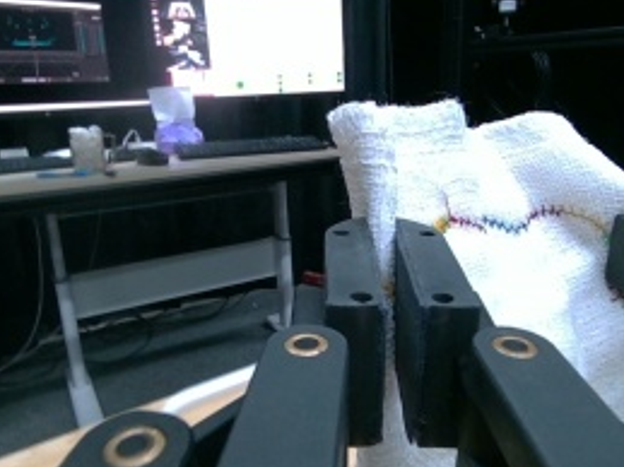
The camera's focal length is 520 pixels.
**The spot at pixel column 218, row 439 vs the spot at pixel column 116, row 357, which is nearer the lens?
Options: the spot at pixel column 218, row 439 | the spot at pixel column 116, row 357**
the spot at pixel column 218, row 439

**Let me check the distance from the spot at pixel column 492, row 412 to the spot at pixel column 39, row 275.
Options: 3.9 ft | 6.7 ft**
6.7 ft

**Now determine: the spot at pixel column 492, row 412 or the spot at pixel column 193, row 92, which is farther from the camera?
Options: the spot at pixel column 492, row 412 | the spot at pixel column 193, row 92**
the spot at pixel column 193, row 92

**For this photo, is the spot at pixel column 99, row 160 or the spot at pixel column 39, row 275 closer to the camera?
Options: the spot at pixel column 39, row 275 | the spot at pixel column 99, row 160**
the spot at pixel column 99, row 160

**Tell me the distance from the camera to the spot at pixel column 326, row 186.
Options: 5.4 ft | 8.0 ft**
8.0 ft

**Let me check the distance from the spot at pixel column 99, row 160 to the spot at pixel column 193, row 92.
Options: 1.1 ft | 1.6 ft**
1.6 ft

